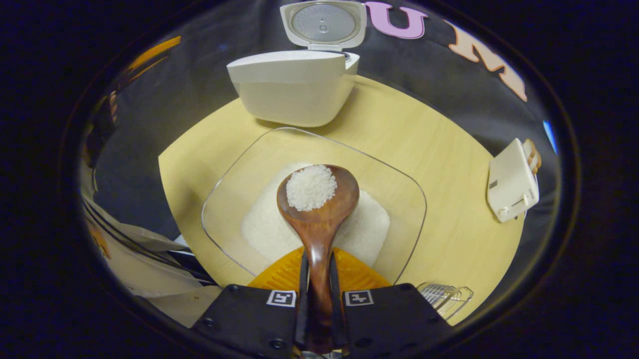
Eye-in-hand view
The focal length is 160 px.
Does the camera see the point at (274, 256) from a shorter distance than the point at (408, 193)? Yes
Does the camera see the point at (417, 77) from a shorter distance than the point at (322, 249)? No
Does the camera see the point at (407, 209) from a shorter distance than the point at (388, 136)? Yes
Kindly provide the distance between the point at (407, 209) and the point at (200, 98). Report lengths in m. 0.84
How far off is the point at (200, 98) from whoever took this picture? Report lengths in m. 0.44
